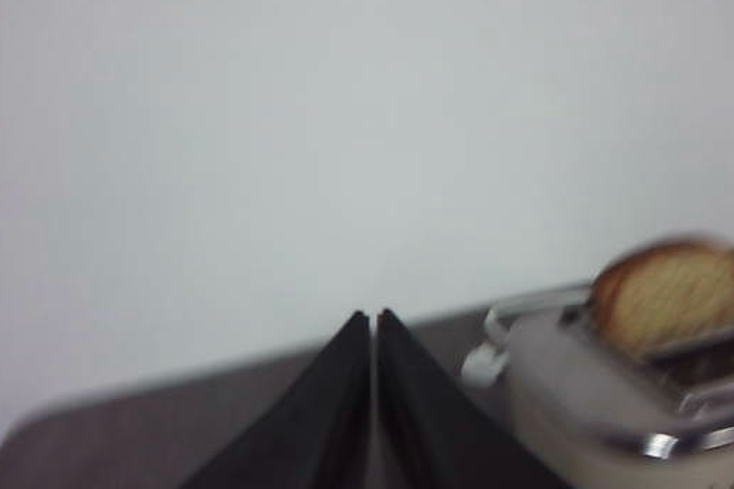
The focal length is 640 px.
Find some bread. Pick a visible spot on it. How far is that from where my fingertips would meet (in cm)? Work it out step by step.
Where the fingertips would meet: pixel (379, 327), depth: about 12.3 cm
Bread: pixel (671, 292), depth: about 40.1 cm
Forward = object depth - fingertip depth = 40.1 - 12.3 = 27.8 cm
Right of the fingertips: about 18.4 cm
Down from the fingertips: about 4.4 cm
Straight-line distance = sqrt(forward^2 + right^2 + down^2) = sqrt(27.8^2 + 18.4^2 + 4.4^2) = 33.6 cm
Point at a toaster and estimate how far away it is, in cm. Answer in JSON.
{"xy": [699, 423], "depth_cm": 30.6}
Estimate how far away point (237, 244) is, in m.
0.766
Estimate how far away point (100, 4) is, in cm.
69.7
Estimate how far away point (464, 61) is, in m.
0.779
